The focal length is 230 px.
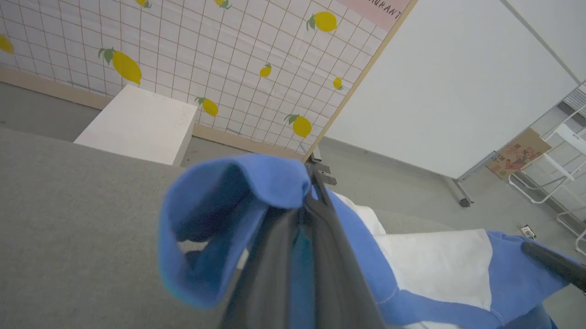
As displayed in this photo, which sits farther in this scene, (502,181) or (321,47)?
(502,181)

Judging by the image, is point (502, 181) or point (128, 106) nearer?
point (128, 106)

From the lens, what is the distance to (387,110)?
1073 millimetres

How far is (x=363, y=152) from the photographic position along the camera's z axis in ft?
4.537

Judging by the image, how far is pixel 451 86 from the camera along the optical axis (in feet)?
3.283

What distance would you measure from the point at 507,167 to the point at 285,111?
2.403 meters

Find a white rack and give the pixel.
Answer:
(559, 160)

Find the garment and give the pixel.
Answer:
(435,264)

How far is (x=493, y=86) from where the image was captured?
3.329ft

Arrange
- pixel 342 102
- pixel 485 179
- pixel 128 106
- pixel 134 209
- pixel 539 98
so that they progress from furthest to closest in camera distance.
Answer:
pixel 485 179, pixel 539 98, pixel 342 102, pixel 128 106, pixel 134 209

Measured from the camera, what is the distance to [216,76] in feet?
2.302

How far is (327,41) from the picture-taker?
65.1 cm

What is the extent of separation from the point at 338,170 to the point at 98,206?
3.357ft

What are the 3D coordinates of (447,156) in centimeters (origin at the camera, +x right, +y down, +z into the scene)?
(94.6, 0.3, 134.8)

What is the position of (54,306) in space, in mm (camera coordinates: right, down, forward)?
(-205, 130, 176)

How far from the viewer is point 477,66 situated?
0.940 metres

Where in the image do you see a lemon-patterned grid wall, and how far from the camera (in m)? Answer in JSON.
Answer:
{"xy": [228, 55], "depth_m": 0.658}

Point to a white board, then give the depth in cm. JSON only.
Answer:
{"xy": [449, 86], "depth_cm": 100.3}

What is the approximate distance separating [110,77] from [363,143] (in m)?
1.110

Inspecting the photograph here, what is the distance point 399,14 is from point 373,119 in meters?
0.541

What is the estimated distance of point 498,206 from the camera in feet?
5.482

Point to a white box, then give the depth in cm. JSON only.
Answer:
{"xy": [137, 124], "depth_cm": 62.2}
